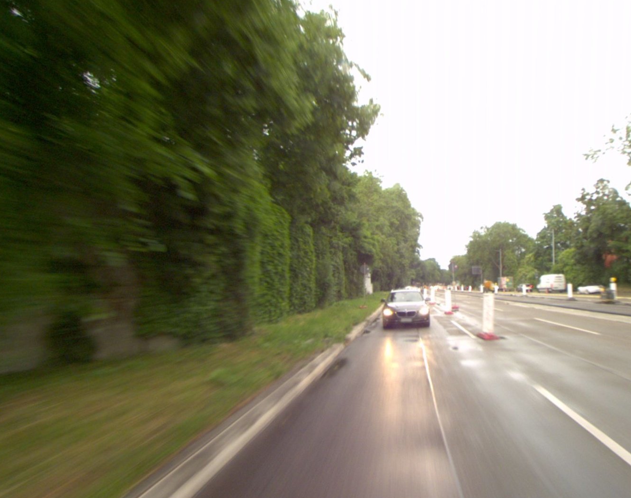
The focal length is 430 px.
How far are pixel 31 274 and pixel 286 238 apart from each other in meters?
12.3

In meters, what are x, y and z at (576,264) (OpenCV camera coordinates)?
(36.99, 1.99, 54.98)

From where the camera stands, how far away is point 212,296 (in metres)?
10.8

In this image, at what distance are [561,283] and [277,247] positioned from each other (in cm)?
4945

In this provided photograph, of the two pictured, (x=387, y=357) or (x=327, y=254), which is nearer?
(x=387, y=357)

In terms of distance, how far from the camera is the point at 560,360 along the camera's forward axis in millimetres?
8214

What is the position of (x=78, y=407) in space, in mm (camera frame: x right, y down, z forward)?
(-2866, 2026, 6018)

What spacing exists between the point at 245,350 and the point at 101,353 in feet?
9.12

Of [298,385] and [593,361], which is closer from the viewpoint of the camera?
[298,385]

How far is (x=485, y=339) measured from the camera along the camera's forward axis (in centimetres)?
1147

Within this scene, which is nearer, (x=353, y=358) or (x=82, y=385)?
(x=82, y=385)

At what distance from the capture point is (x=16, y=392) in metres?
7.81

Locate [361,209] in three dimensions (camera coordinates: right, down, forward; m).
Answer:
(5.96, -4.67, 52.07)

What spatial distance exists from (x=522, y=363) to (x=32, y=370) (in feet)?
30.3

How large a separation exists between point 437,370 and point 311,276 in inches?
529

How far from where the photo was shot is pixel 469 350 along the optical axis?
33.7 feet

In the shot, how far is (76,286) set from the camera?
9.42 m

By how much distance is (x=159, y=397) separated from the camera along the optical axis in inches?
244

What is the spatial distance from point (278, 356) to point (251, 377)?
8.64 feet

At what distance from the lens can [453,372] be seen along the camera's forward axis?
7782mm

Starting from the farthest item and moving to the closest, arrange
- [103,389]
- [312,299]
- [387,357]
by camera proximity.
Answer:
[312,299] → [387,357] → [103,389]

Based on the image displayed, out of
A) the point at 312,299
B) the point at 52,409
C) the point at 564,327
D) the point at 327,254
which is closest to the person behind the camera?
the point at 52,409

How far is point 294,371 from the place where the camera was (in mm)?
8179
